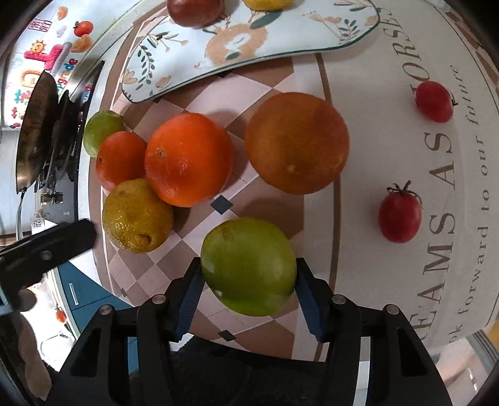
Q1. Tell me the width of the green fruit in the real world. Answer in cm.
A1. 5 centimeters

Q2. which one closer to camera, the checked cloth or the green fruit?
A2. The green fruit

